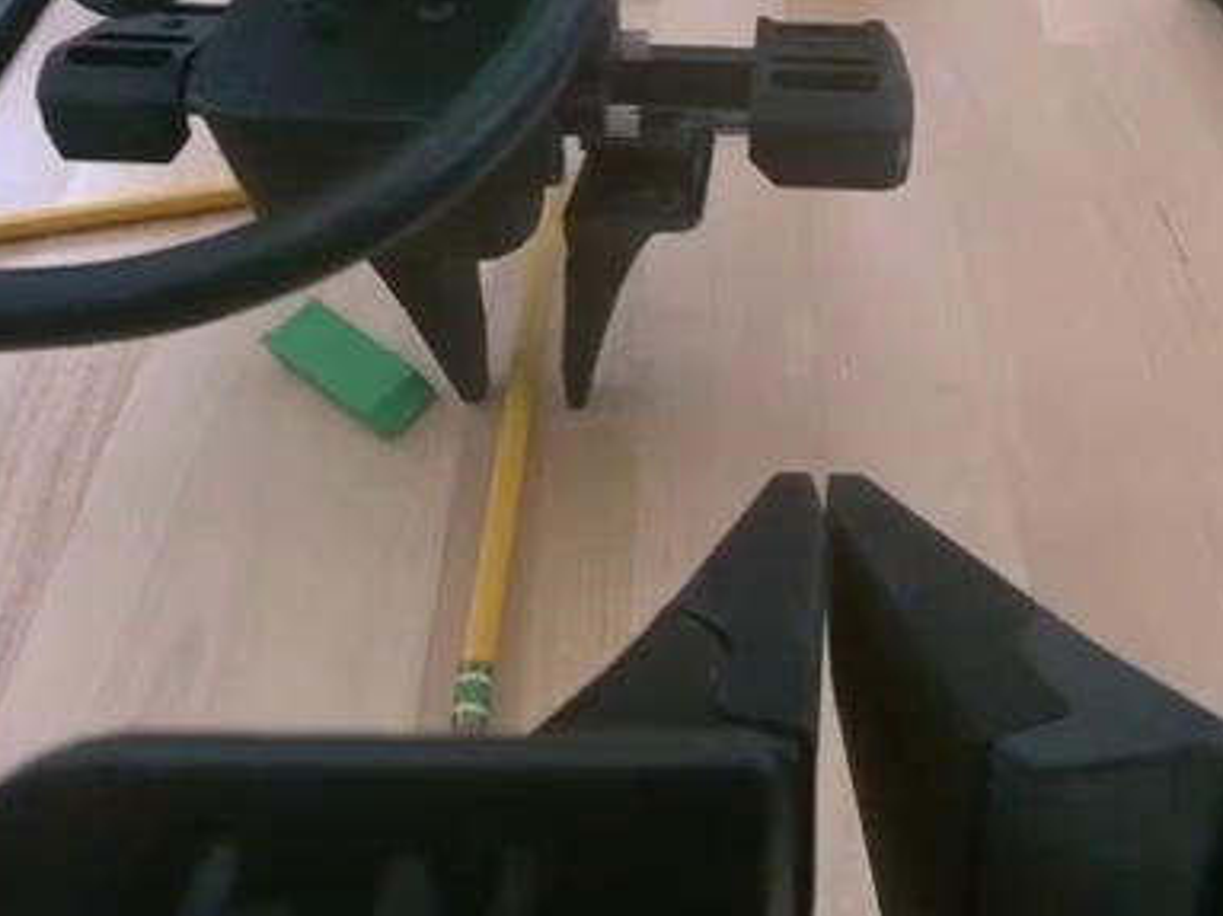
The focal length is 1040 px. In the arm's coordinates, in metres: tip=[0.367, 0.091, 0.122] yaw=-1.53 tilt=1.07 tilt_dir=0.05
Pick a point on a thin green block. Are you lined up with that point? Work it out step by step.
Thin green block: at (330, 352)
Going straight down, the gripper lands at: (795, 872)
Offset right in the image ≈ -0.123 m
Offset up in the image ≈ 0.129 m
Image right, in the arm's axes = (cos(yaw), sin(yaw)) = (cos(-1.53), sin(-1.53)) = (0.041, -0.999)
Image up, in the arm's axes = (-sin(yaw), cos(yaw)) = (0.999, 0.041)
Move = offset right × image right + offset up × image up = -0.123 × (0.041, -0.999) + 0.129 × (0.999, 0.041) = (0.124, 0.128) m
Target = tip + move = (0.367, 0.091) + (0.124, 0.128) = (0.491, 0.219) m
Distance to move = √(0.124² + 0.128²) = 0.178 m
Lined up (within 0.02 m)? 0.178 ≥ 0.02, so no
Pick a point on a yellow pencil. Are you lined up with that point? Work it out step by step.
Yellow pencil: at (180, 202)
Going straight down, the gripper lands at: (795, 872)
Offset right in the image ≈ -0.185 m
Offset up in the image ≈ 0.190 m
Image right, in the arm's axes = (cos(yaw), sin(yaw)) = (cos(-1.53), sin(-1.53)) = (0.041, -0.999)
Image up, in the arm's axes = (-sin(yaw), cos(yaw)) = (0.999, 0.041)
Move = offset right × image right + offset up × image up = -0.185 × (0.041, -0.999) + 0.190 × (0.999, 0.041) = (0.182, 0.193) m
Target = tip + move = (0.367, 0.091) + (0.182, 0.193) = (0.549, 0.284) m
Distance to move = √(0.182² + 0.193²) = 0.265 m
Lined up (within 0.02 m)? 0.265 ≥ 0.02, so no
